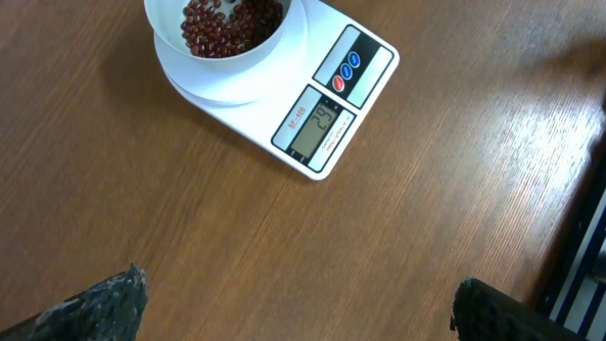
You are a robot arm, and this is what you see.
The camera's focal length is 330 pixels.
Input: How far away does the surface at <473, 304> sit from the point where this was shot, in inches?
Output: 3.4 in.
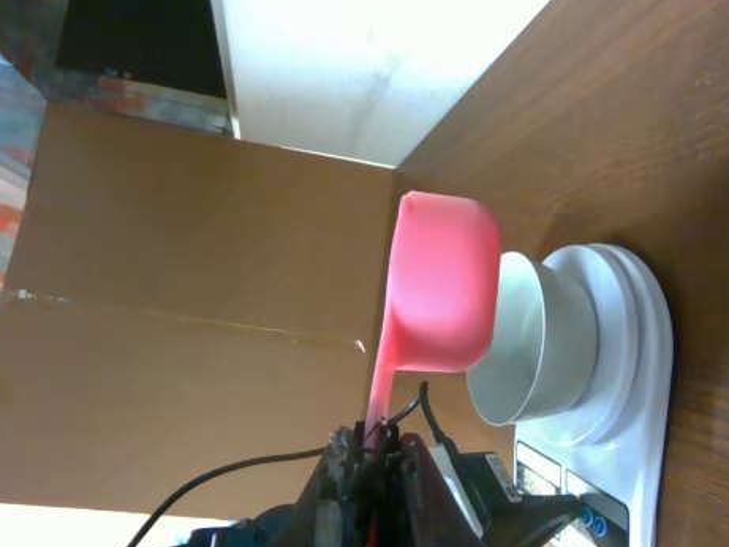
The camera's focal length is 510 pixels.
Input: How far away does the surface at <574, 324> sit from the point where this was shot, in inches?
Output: 12.1 in.
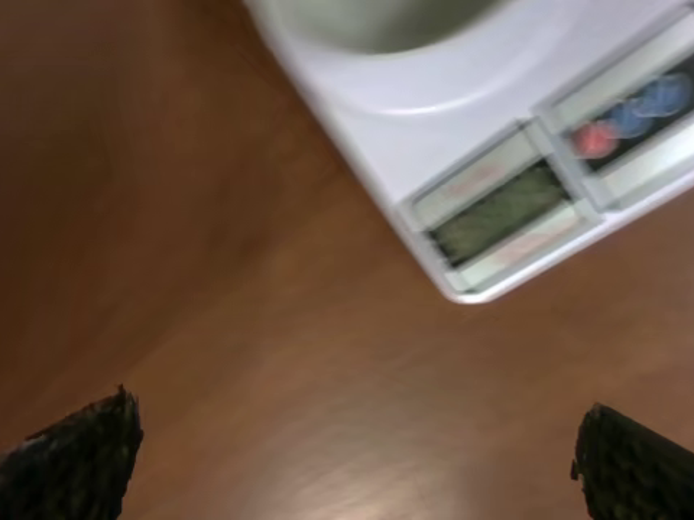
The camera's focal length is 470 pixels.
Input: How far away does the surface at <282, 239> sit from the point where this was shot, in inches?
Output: 10.8 in.
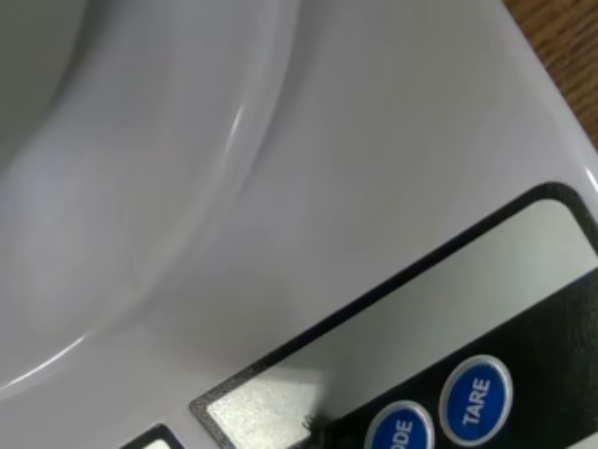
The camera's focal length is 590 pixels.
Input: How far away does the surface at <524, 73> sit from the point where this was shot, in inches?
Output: 3.3 in.
